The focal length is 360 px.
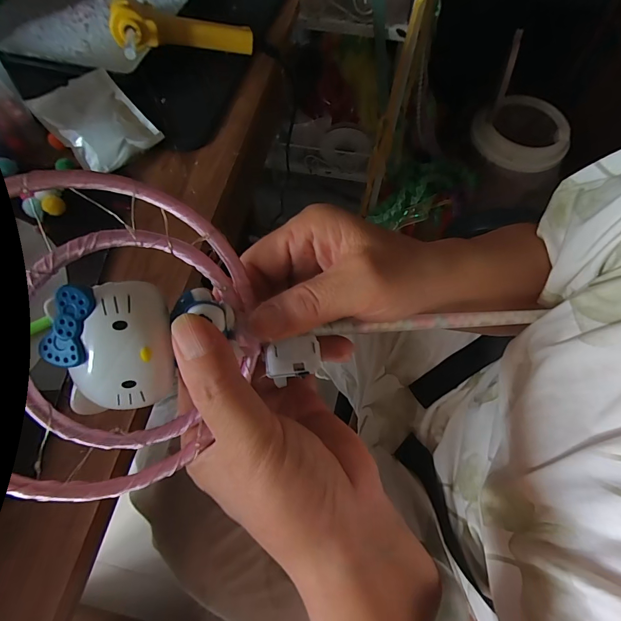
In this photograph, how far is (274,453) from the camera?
135 mm

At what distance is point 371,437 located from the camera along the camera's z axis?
0.412 meters

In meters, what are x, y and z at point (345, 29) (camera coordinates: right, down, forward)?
(0.053, -0.426, 0.551)

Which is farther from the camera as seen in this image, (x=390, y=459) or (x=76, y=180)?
(x=390, y=459)

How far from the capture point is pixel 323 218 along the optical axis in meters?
0.175

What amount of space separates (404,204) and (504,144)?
319 mm

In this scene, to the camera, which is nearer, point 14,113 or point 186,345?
point 186,345

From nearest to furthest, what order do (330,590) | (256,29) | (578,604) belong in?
(330,590)
(578,604)
(256,29)

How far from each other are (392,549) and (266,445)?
75 millimetres

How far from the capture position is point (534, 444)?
21.8 centimetres

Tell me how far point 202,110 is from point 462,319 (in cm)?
29.8

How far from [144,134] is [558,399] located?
366mm

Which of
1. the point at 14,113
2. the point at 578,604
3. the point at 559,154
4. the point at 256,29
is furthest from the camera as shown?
the point at 559,154

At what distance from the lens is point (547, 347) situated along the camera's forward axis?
0.220 metres

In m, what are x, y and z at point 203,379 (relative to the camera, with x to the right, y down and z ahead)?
(-0.039, 0.025, 0.133)

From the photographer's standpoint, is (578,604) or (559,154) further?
(559,154)

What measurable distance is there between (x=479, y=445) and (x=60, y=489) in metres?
0.325

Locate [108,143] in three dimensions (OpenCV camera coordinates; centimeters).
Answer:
(-16.8, -13.9, 30.2)

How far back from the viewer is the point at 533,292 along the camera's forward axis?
269 millimetres

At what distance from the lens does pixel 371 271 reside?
160 mm

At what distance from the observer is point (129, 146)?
1.000ft

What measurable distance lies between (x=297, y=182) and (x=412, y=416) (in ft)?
2.123

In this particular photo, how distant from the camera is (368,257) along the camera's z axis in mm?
164
